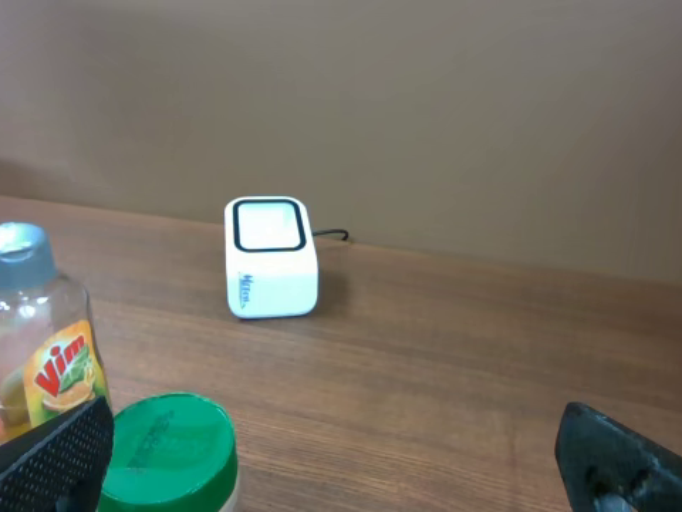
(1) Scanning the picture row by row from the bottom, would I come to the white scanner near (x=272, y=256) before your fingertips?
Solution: no
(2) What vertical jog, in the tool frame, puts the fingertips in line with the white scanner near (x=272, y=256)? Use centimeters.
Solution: 11.7 down
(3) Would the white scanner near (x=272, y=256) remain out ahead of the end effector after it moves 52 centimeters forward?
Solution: no
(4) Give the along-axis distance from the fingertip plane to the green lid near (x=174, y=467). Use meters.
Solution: 0.073
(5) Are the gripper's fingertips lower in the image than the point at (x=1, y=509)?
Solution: no
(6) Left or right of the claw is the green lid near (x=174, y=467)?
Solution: left
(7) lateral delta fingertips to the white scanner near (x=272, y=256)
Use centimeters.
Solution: 6.4 left
